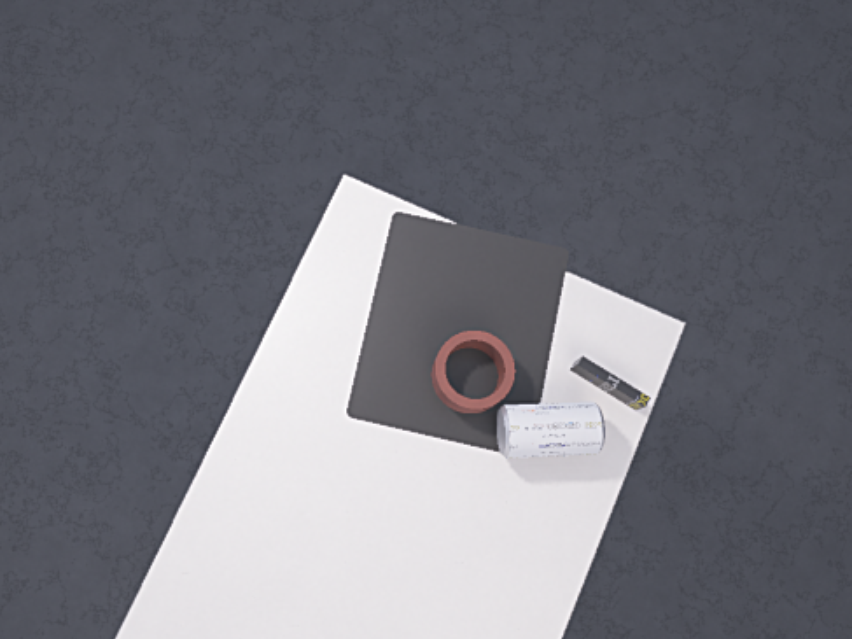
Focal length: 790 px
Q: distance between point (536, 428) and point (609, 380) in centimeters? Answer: about 12.4 centimetres
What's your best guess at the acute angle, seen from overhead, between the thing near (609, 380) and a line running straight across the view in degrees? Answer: about 32 degrees
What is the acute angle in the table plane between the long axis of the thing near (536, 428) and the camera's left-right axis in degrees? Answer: about 4 degrees
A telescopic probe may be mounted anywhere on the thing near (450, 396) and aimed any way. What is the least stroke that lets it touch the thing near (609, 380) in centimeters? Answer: about 8.3 centimetres
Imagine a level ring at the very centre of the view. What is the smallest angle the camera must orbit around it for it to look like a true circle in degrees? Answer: about 15 degrees
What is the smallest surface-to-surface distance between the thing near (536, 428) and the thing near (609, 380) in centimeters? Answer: about 3.1 centimetres
